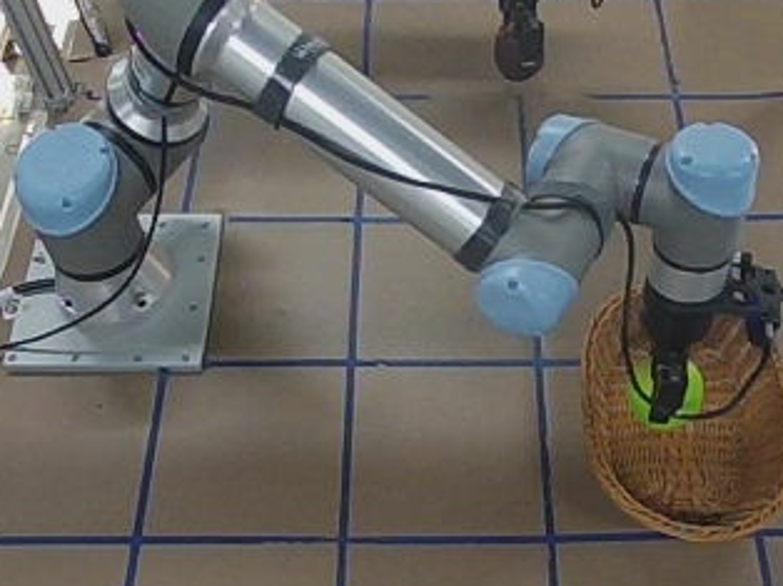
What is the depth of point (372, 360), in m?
1.186
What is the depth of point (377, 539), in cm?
106.4
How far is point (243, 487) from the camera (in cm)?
109.9
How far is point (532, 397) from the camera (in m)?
1.157
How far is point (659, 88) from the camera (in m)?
1.434
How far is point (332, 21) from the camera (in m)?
1.509
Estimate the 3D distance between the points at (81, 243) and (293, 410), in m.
0.313
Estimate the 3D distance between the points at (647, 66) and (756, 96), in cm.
17.5
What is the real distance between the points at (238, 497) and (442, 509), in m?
0.243
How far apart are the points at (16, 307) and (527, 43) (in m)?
0.785
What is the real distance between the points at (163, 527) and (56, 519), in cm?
12.7
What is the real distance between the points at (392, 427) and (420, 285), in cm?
22.2
